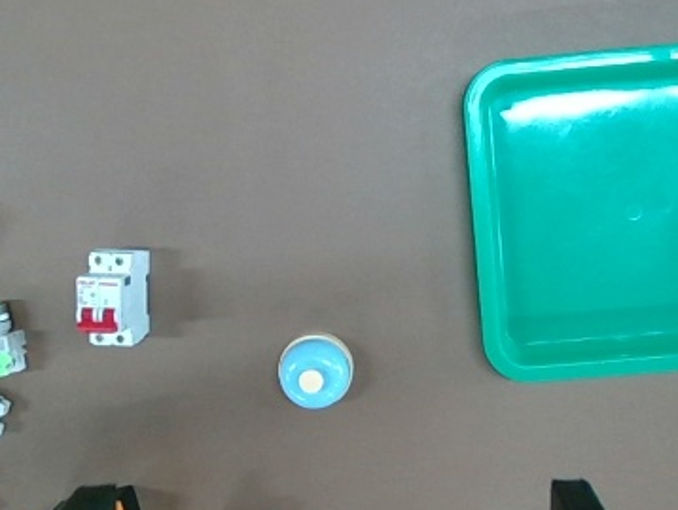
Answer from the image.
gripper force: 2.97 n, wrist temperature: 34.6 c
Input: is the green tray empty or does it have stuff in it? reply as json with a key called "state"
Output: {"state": "empty"}
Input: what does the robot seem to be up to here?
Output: probably sorting small parts into a tray
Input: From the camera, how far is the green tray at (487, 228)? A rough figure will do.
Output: 590 millimetres
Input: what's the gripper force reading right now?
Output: the gripper force is 2.97 n.
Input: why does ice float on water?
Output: ice floats because it's less dense than liquid water.
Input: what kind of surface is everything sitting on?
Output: a plain greyish-brown surface
